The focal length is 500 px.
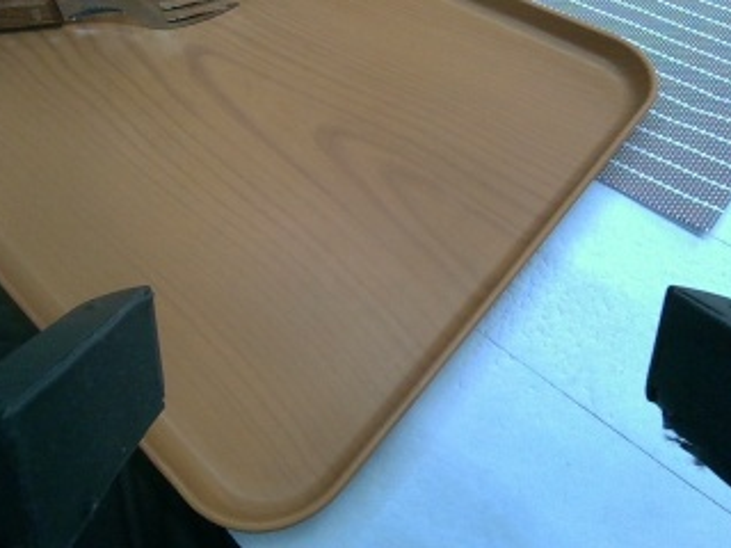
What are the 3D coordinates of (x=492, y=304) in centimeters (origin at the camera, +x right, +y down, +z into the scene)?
(4.8, 1.2, 19.0)

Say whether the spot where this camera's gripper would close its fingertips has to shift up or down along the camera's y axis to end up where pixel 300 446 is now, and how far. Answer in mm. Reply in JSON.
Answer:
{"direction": "down", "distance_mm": 52}

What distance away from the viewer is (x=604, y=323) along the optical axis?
186 millimetres

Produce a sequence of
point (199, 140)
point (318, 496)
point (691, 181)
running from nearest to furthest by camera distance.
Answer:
point (318, 496), point (691, 181), point (199, 140)

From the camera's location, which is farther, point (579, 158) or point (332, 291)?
point (579, 158)

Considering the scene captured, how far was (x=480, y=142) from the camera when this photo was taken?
0.224 m

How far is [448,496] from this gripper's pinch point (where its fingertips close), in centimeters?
8.3

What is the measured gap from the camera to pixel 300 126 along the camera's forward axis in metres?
0.236

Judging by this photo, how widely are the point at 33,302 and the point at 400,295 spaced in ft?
0.492

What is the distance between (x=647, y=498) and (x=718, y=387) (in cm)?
10.1

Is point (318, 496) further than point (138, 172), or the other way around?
point (138, 172)

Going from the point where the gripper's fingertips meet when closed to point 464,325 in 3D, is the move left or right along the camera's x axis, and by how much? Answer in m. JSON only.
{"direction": "right", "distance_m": 0.029}

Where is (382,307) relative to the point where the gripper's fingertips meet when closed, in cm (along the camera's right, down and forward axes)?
(-0.1, 0.6, 7.7)

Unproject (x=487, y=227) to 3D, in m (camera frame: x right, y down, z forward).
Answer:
(0.050, -0.019, 0.203)

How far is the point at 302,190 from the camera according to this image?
218 millimetres

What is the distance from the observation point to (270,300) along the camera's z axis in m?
0.194

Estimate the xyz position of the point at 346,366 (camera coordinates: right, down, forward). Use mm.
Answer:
(-7, 33, 179)

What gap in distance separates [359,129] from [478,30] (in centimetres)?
8.9

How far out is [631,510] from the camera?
15.6 cm

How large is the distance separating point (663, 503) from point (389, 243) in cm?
12.8

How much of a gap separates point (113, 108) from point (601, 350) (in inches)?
9.96

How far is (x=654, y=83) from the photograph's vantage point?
0.223 m

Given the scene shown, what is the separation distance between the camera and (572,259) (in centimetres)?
19.8

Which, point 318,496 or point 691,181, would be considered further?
point 691,181

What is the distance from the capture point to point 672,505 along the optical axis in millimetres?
156

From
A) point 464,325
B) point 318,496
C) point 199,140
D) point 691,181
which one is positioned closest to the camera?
point 318,496

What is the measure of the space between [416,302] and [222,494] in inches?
3.72
